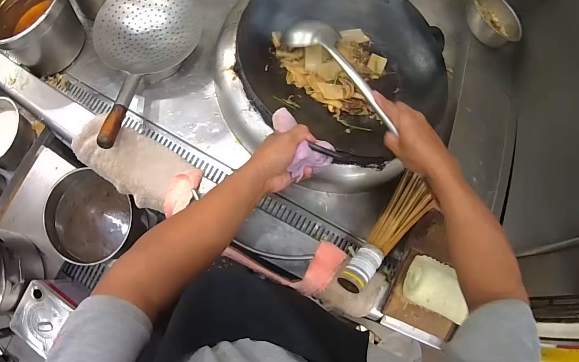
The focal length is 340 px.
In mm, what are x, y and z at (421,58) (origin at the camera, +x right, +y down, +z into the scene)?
(302, -259, 676)

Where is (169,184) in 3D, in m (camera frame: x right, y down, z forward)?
(-0.221, 0.008, 0.600)

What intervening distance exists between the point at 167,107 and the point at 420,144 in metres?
0.522

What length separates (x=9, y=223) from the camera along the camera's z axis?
0.991 m

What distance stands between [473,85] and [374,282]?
1.881ft

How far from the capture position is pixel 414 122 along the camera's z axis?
18.81 inches

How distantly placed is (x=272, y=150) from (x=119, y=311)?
291 mm

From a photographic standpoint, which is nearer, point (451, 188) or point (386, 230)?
point (451, 188)

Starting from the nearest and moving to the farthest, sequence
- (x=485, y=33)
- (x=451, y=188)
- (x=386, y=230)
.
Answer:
(x=451, y=188), (x=386, y=230), (x=485, y=33)

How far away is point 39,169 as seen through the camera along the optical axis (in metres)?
1.092

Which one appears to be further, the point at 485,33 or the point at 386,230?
the point at 485,33

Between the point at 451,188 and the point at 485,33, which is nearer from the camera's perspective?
the point at 451,188

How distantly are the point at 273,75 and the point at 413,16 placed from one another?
36.6cm

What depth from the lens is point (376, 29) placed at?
70.6cm

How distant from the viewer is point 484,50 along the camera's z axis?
0.821 metres

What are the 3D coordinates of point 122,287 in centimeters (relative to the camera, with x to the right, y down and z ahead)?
(-17.0, 11.7, 31.3)

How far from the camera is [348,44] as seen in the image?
2.291 feet

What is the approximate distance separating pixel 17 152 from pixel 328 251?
706 mm

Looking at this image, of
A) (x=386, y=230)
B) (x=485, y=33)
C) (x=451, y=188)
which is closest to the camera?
(x=451, y=188)

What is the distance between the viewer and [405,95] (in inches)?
26.70

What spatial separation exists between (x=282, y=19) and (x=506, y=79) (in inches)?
27.17

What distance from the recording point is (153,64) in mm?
660

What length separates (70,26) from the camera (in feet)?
1.995
